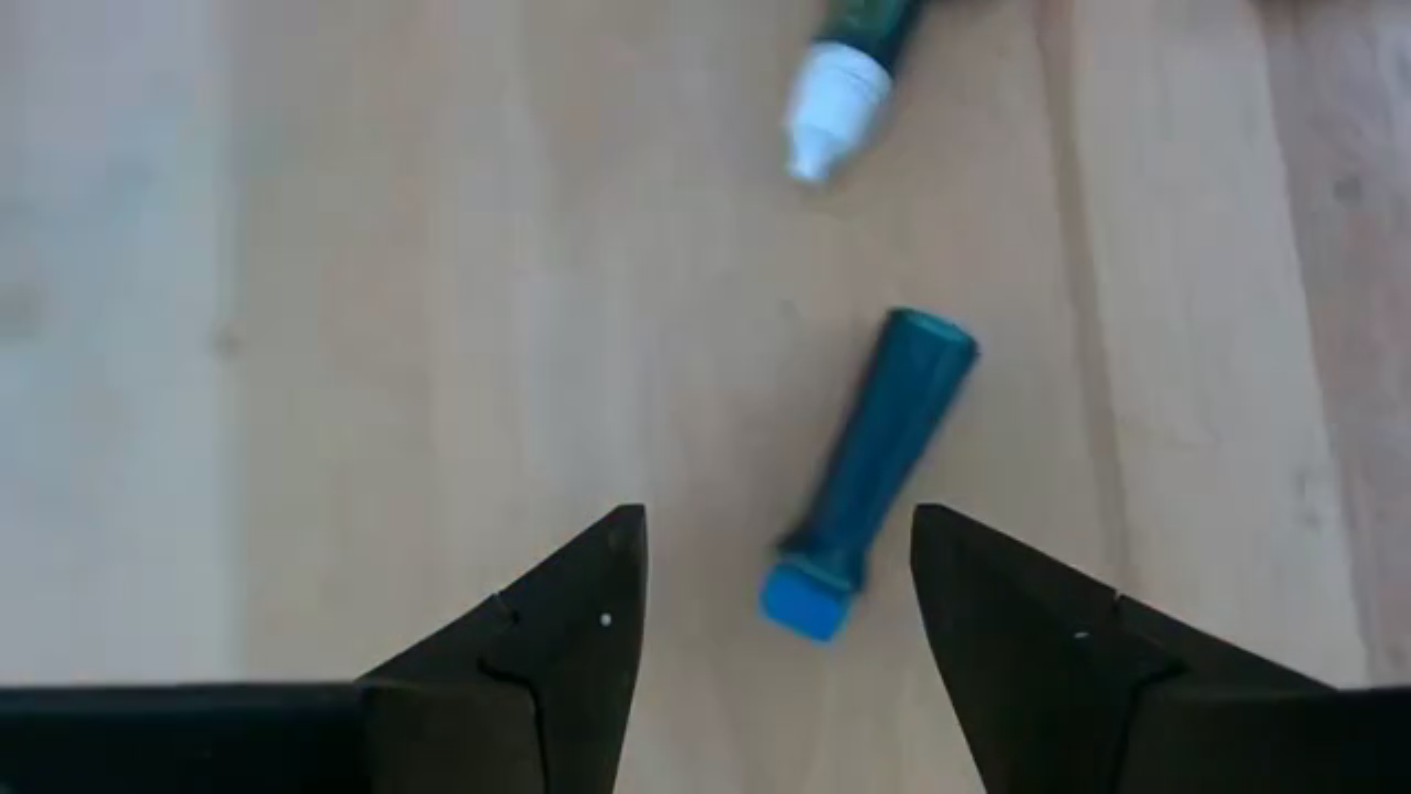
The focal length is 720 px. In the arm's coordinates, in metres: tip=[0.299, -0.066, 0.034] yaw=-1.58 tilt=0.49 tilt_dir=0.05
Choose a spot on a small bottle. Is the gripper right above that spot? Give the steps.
Small bottle: at (849, 62)
Going straight down, the gripper lands at: (765, 523)
Error right in the picture ≈ 0.017 m
Error up in the picture ≈ 0.093 m
Picture right, in the arm's axes = (cos(yaw), sin(yaw)) = (cos(-1.58), sin(-1.58)) = (-0.009, -1.000)
Picture up, in the arm's axes = (-sin(yaw), cos(yaw)) = (1.000, -0.009)
Move = error right × picture right + error up × picture up = 0.017 × (-0.009, -1.000) + 0.093 × (1.000, -0.009) = (0.093, -0.018) m
New position = tip + move = (0.299, -0.066) + (0.093, -0.018) = (0.392, -0.084) m
Length of the move = √(0.093² + (-0.018)²) = 0.095 m
Lined up (within 0.02 m)? 0.095 ≥ 0.02, so no
